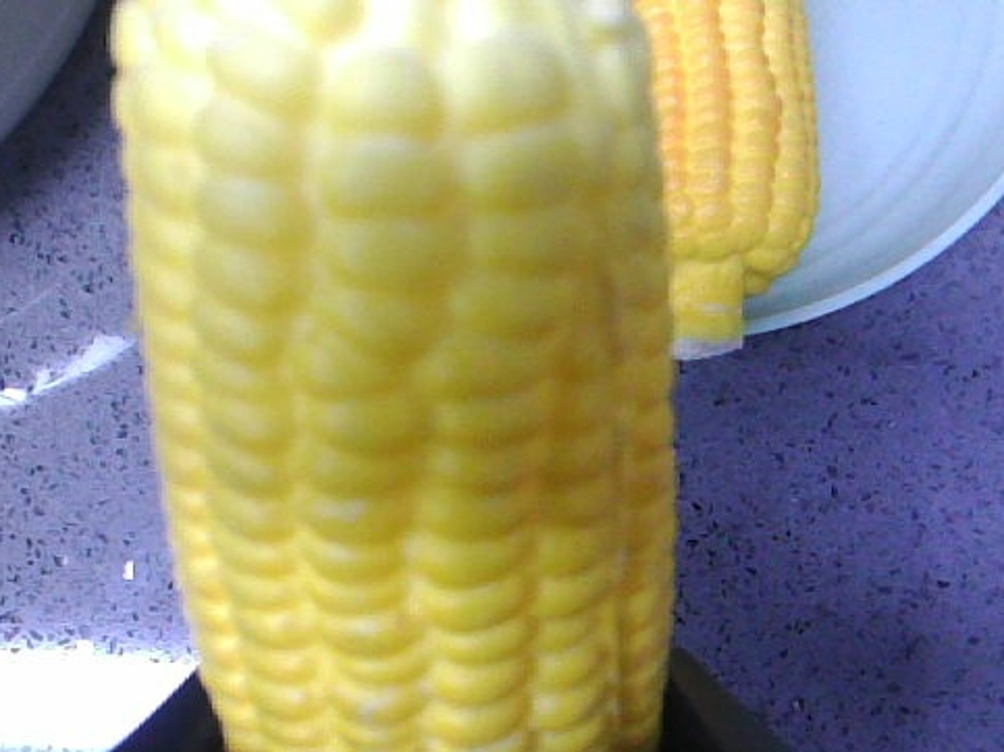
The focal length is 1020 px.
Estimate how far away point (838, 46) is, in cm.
24.7
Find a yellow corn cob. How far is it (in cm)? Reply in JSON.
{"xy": [398, 198], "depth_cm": 6.5}
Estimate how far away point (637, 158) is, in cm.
7.2
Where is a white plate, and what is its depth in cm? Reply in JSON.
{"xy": [942, 94], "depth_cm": 24.4}
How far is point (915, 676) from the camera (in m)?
0.240
